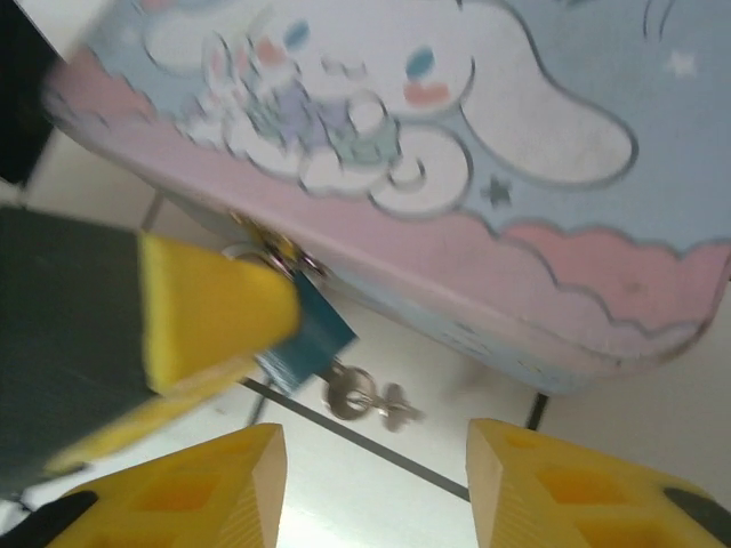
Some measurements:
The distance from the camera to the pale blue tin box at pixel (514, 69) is 9.3 cm.
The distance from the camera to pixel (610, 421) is 14.7 cm.
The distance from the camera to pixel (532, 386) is 15.2 cm.
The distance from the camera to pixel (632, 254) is 7.5 cm.
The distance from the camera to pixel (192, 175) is 10.9 cm.
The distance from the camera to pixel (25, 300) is 9.1 cm.
